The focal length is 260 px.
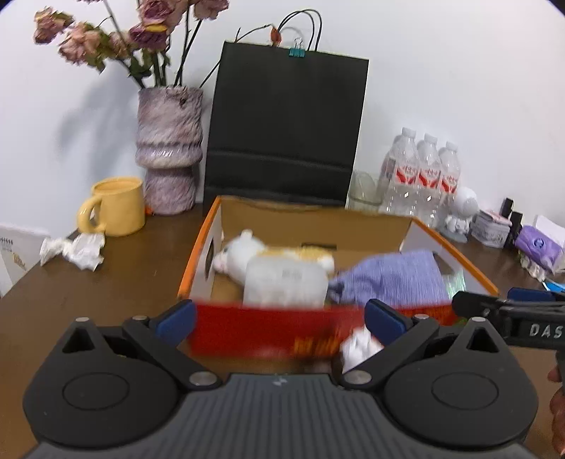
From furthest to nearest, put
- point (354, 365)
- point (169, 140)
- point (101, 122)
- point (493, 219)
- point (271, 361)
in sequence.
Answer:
point (493, 219) → point (101, 122) → point (169, 140) → point (271, 361) → point (354, 365)

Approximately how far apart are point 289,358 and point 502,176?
0.79 m

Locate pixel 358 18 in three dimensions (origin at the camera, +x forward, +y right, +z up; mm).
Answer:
(409, 168, 476)

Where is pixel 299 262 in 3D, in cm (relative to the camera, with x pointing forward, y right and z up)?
(22.0, 1.5, -2.1)

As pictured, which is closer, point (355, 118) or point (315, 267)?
point (315, 267)

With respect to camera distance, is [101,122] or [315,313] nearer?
[315,313]

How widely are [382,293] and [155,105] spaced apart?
44.3 centimetres

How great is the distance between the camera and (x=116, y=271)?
0.984ft

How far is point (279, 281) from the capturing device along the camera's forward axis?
19.7 cm

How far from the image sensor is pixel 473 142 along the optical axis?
1.734ft

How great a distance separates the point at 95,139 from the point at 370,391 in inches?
28.10

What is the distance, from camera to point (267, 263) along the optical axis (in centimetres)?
21.1

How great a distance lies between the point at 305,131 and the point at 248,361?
1.183 feet

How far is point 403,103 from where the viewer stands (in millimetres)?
497

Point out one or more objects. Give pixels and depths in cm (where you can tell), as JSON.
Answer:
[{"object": "crumpled tissue", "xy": [358, 348], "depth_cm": 19.4}, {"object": "yellow mug", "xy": [117, 207], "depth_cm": 36.0}, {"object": "box", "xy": [381, 226], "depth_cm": 42.3}, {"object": "plush toy", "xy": [247, 252]}, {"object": "purple cloth", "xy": [392, 279], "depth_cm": 26.0}, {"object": "black bag", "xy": [286, 131], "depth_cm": 42.2}]

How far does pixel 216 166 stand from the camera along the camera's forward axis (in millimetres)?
438

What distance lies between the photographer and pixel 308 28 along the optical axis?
42.4 cm

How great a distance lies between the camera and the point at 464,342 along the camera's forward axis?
0.215 ft
